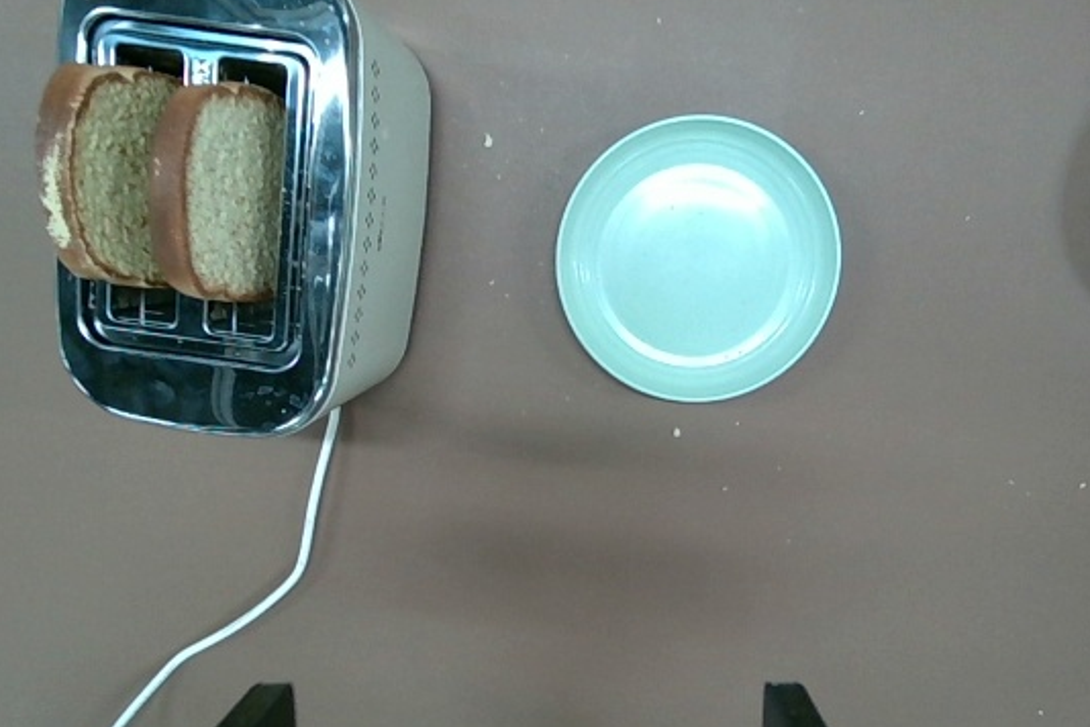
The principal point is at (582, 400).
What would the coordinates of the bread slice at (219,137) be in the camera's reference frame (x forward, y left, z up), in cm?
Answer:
(37.1, 17.1, 12.4)
